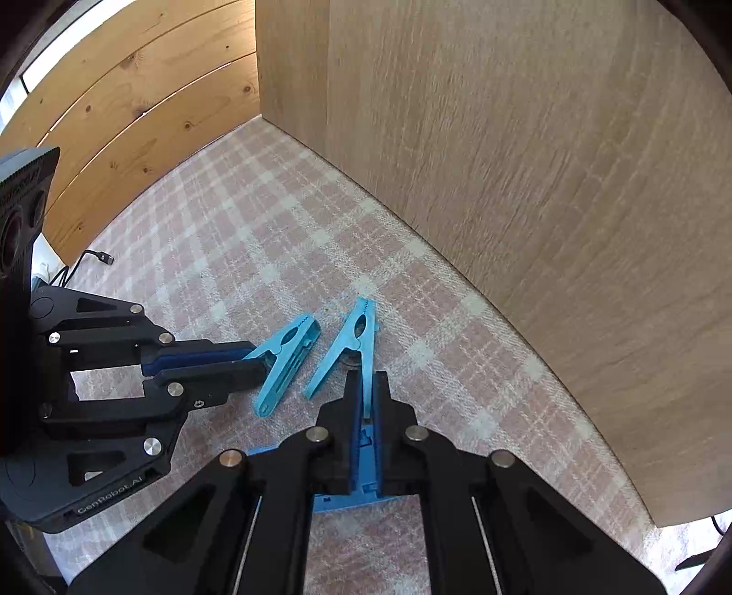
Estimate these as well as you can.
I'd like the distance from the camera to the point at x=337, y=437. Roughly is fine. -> About 8 centimetres.
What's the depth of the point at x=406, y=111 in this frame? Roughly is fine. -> That's 12 centimetres.
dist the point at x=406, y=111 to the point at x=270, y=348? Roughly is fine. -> Estimated: 13 centimetres.
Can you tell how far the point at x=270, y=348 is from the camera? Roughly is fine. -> I'd say 13 centimetres.
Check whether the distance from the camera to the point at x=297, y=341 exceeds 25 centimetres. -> no
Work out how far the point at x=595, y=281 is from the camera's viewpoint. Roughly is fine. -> The depth is 8 centimetres.
